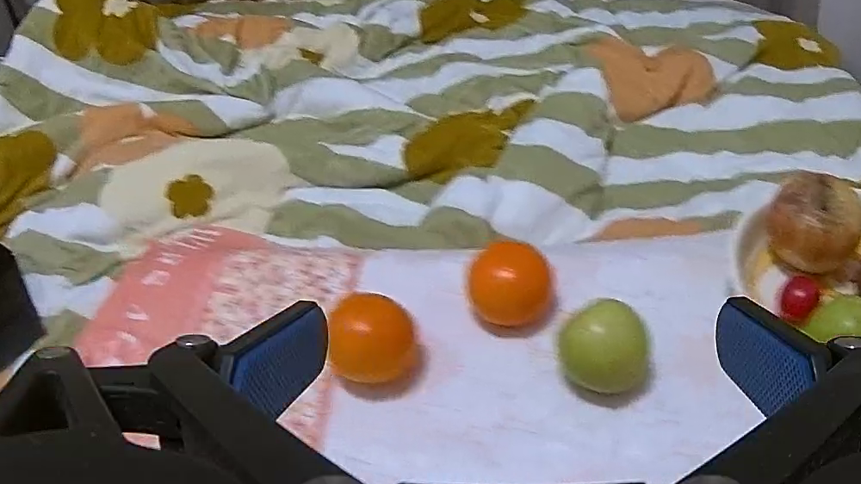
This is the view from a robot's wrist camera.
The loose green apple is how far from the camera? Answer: 347 mm
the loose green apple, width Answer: 55 mm
